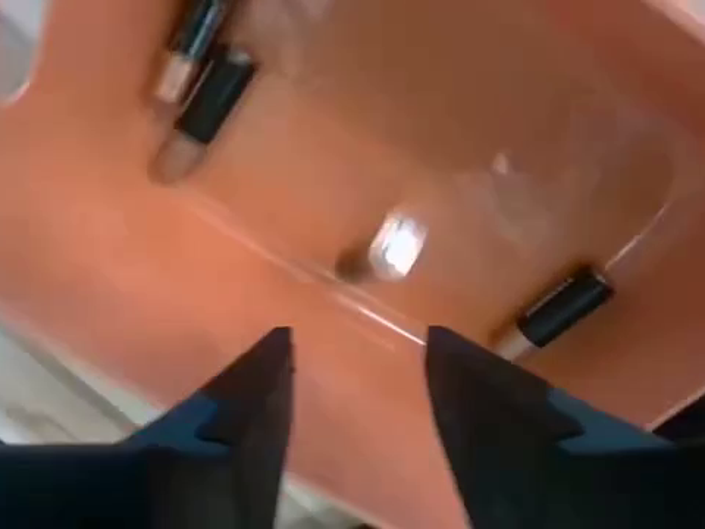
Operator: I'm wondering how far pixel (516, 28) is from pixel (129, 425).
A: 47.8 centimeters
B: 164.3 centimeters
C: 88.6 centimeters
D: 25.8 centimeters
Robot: D
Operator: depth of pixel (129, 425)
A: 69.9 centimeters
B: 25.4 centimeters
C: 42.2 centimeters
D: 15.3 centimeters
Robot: B
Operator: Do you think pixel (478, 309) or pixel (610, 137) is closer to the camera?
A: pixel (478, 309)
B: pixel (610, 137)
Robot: B
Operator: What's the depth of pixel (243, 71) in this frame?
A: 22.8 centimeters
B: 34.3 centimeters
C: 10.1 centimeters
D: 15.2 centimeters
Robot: D
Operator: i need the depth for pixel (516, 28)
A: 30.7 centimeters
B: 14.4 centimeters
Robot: B
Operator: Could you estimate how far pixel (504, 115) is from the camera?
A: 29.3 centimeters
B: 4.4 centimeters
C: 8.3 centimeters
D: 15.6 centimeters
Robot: D
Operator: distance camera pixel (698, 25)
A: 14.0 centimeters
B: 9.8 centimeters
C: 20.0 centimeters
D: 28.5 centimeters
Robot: B
